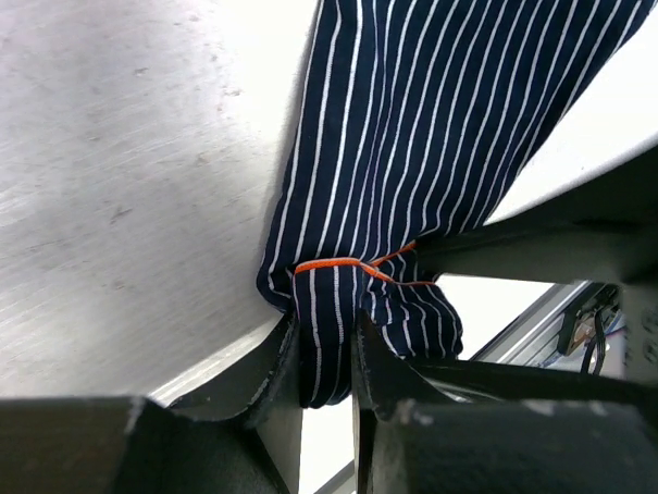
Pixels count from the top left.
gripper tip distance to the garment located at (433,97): 84 millimetres
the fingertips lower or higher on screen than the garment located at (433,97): lower
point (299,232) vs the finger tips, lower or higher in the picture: higher
